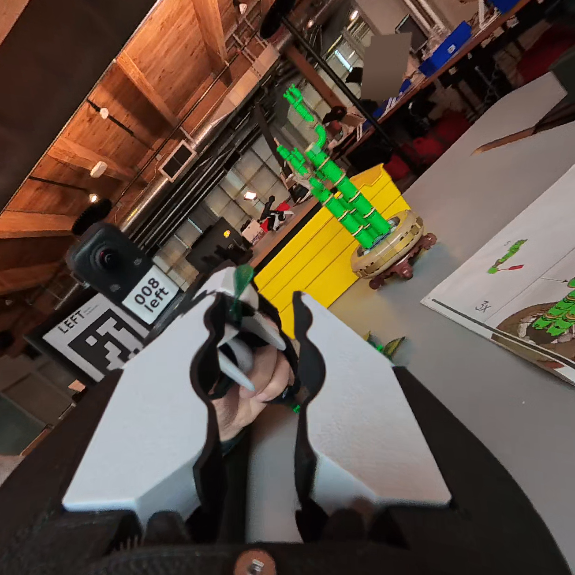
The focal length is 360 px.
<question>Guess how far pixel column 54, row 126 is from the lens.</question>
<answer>Roughly 261.5 cm</answer>
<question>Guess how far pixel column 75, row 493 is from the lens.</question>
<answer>Roughly 5.8 cm</answer>
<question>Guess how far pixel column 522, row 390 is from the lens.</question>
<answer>Roughly 20.5 cm</answer>
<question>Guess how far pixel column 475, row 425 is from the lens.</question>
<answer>Roughly 20.7 cm</answer>
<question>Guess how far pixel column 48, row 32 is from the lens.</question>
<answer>Roughly 251.5 cm</answer>
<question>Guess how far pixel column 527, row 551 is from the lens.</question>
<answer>Roughly 5.5 cm</answer>
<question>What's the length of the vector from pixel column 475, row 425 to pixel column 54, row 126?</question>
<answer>Roughly 326.7 cm</answer>
